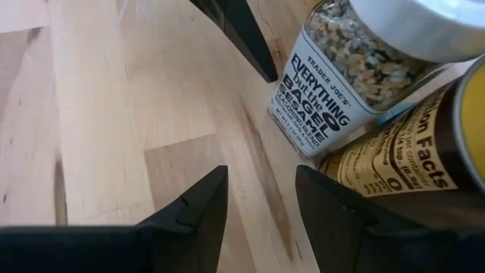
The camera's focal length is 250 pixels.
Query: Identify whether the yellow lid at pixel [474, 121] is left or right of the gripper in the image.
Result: Right, as far as I can tell.
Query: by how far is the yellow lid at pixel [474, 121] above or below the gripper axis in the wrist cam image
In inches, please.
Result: I'd say 1.5 inches up.
